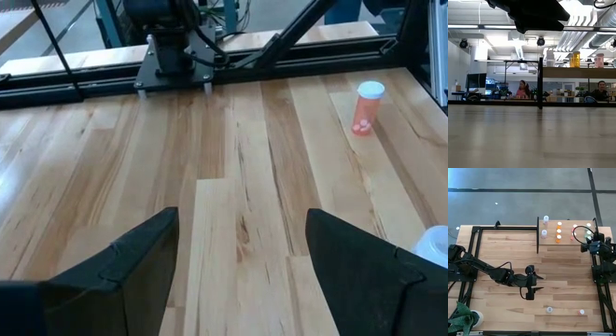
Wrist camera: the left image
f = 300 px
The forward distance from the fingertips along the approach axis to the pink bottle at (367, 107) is 10in.
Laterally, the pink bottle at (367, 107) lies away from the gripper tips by 6in right.
